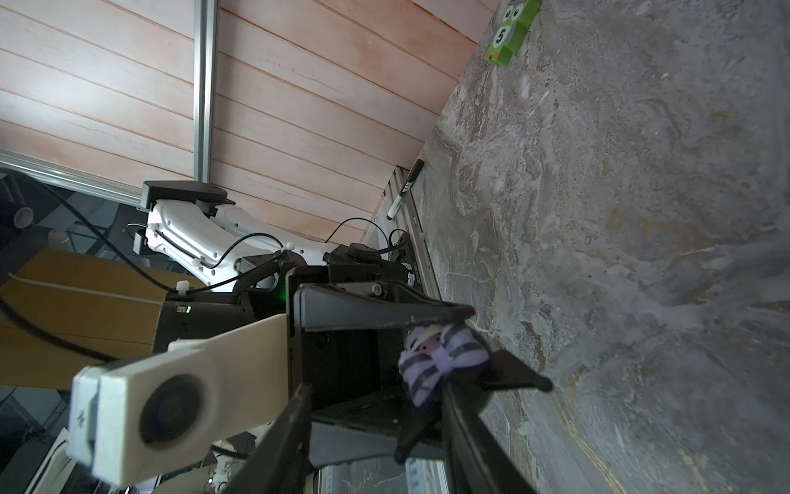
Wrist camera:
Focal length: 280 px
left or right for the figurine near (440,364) right
